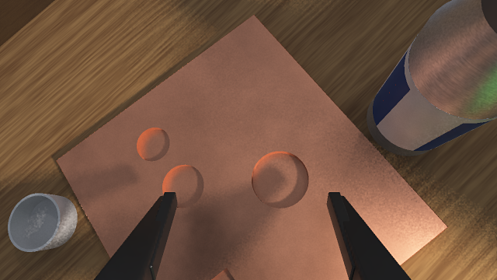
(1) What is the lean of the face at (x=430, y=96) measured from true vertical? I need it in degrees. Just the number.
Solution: 0
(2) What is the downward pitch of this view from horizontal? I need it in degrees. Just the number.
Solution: 74
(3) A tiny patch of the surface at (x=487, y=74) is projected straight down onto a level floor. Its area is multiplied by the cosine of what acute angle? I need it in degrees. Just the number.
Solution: 68
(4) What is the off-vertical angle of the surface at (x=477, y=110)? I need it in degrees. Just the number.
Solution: 0
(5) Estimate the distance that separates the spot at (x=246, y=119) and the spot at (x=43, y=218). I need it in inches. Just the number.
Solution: 6
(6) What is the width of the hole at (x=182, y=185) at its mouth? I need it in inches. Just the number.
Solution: 1
